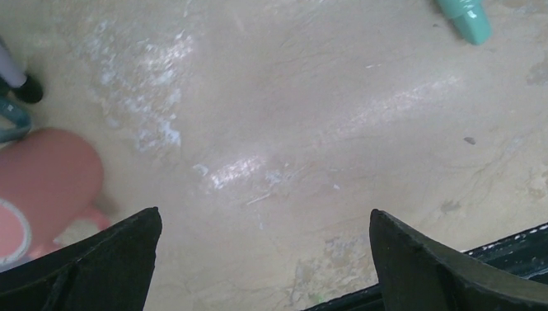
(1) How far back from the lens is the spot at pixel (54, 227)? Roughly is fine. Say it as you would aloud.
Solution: Twenty-seven centimetres.
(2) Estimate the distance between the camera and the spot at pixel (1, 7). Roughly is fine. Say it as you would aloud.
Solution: Twenty-nine centimetres.
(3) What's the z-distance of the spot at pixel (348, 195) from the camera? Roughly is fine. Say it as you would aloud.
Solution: Thirty-seven centimetres.
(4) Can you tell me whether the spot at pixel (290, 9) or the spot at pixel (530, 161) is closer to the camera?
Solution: The spot at pixel (290, 9).
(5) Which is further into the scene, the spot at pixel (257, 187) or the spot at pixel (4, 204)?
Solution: The spot at pixel (257, 187).
